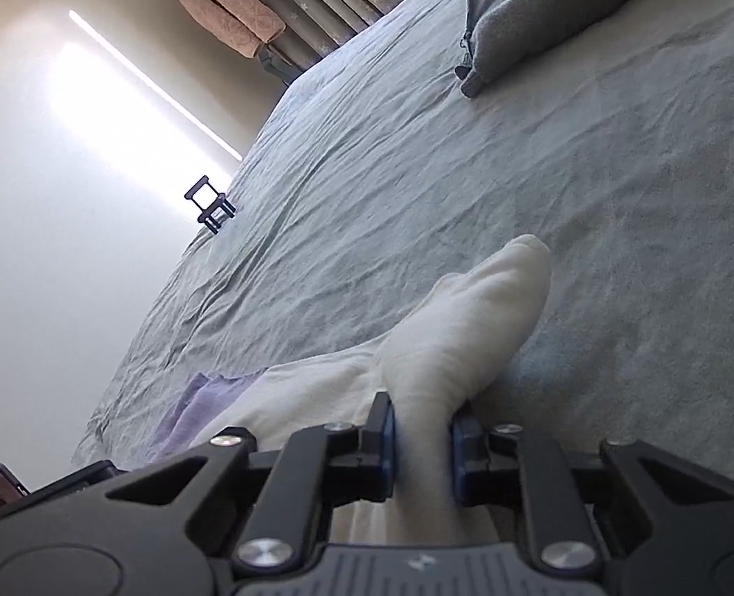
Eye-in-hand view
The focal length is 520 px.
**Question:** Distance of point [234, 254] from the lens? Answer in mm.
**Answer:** Point [234, 254] sits about 773 millimeters away.

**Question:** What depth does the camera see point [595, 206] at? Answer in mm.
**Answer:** It's 216 millimeters away.

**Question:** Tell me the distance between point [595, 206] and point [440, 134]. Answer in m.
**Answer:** I'd say 0.235 meters.

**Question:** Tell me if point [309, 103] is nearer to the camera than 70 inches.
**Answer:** yes

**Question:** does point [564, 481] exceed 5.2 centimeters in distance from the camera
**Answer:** yes

